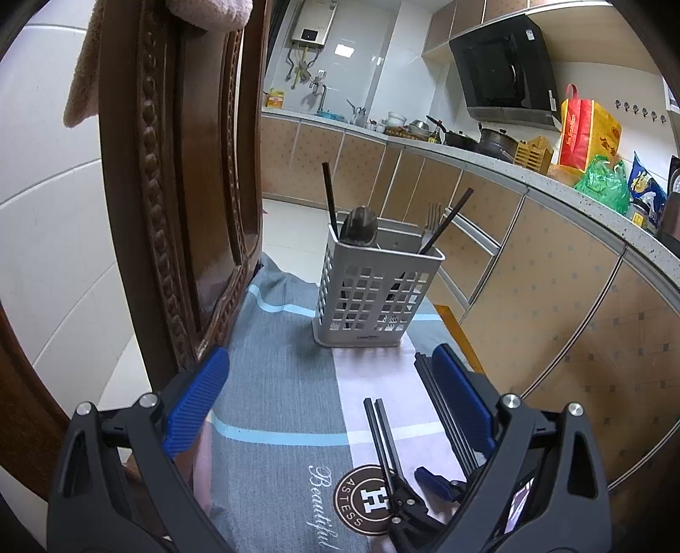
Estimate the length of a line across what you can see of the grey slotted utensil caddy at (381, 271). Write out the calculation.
Actual size ≈ 18.1 cm
Edges: (368, 347), (390, 220)
Apparent size = √((390 - 368)² + (347 - 220)²) = 129 px
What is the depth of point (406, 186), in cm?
153.8
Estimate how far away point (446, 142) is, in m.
1.465
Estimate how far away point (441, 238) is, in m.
1.087
